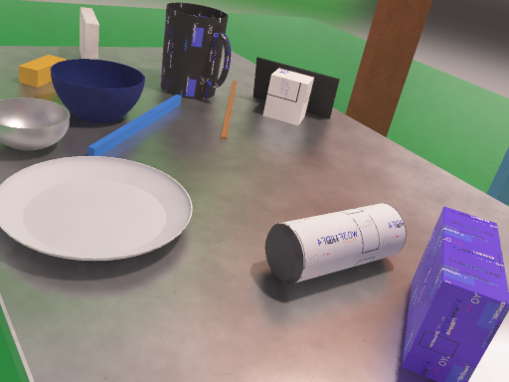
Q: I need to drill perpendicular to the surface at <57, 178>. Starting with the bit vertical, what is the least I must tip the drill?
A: approx. 24°
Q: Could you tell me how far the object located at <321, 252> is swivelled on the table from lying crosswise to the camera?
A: approx. 32°
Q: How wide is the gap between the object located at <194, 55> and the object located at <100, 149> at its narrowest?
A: approx. 3 centimetres
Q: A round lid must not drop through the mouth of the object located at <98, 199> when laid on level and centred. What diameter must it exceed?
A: approx. 17 centimetres
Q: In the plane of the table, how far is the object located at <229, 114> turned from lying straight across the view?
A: approx. 89°
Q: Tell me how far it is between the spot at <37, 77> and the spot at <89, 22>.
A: approx. 14 centimetres
